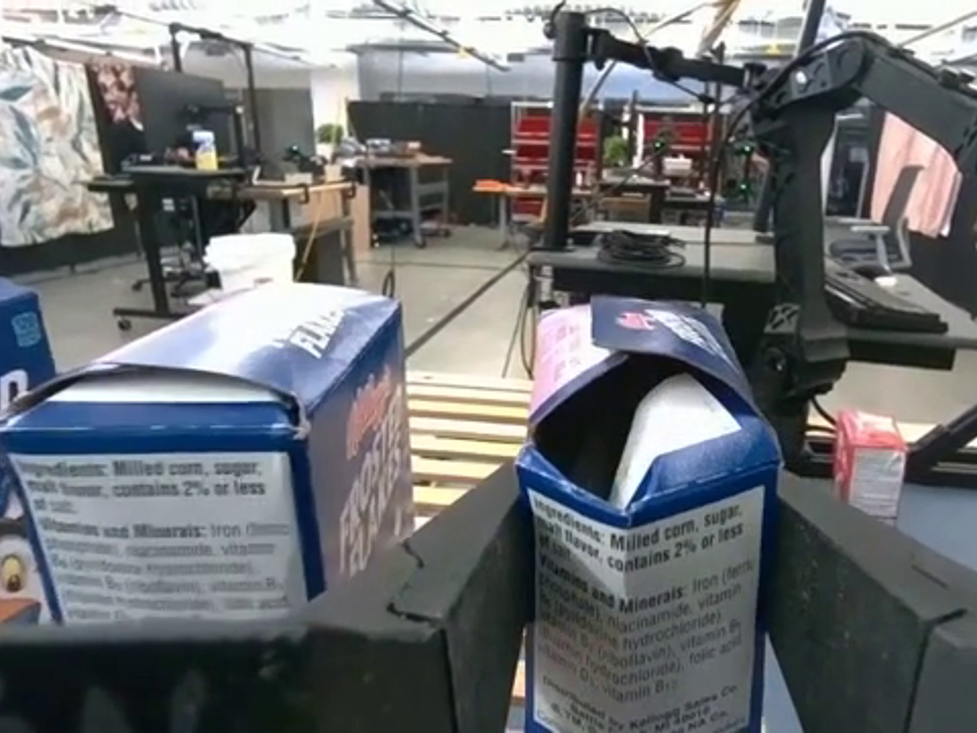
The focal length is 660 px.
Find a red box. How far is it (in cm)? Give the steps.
Pixel: (870, 450)
Edges: (836, 462), (902, 470)
Span in the image = sqrt((902 - 836)^2 + (470 - 462)^2) = 66 px
Real span: about 4.9 cm
Depth = focal length * real span / span in the image = 660 * 4.9 / 66 = 49.0 cm
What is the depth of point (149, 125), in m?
3.55
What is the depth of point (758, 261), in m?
1.14
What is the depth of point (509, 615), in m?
0.09
